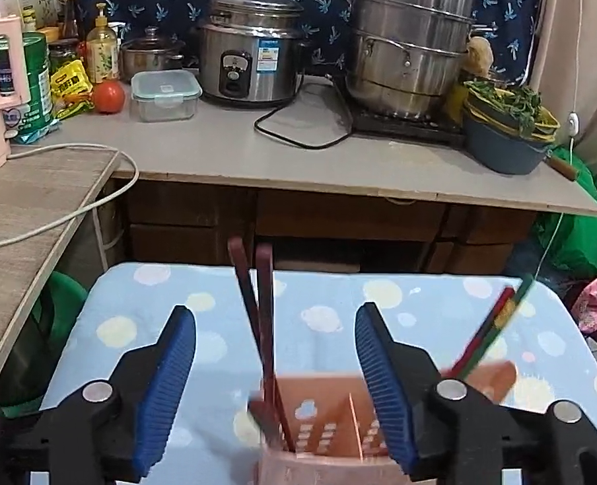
Prompt: What's the spatial distance between the spot at pixel [535, 137] and the spot at pixel [590, 271]?
Options: 491 mm | 227 mm | 1058 mm
Response: 491 mm

Prompt: Which is nearest the camera out of the spot at pixel [235, 63] and the spot at pixel [590, 271]?
Options: the spot at pixel [235, 63] | the spot at pixel [590, 271]
Response: the spot at pixel [235, 63]

Prompt: From the camera's point of view, which is nearer: the spot at pixel [386, 361] or the spot at pixel [412, 51]?
Options: the spot at pixel [412, 51] | the spot at pixel [386, 361]
Response: the spot at pixel [386, 361]

Prompt: is the spot at pixel [535, 137] further away than 1300 mm from cam
Options: No | Yes
Response: No

Prompt: What distance separates the spot at pixel [376, 245] from the camera?
Options: 1028 mm | 288 mm | 544 mm | 1943 mm
Response: 1028 mm

Prompt: Please report the distance between the lens and the spot at pixel [80, 143].
Options: 990 mm | 1560 mm | 629 mm
Response: 629 mm

Prompt: How far is it from the spot at pixel [80, 143] over to the spot at pixel [376, 245]?
Options: 729 mm | 1429 mm
Response: 729 mm

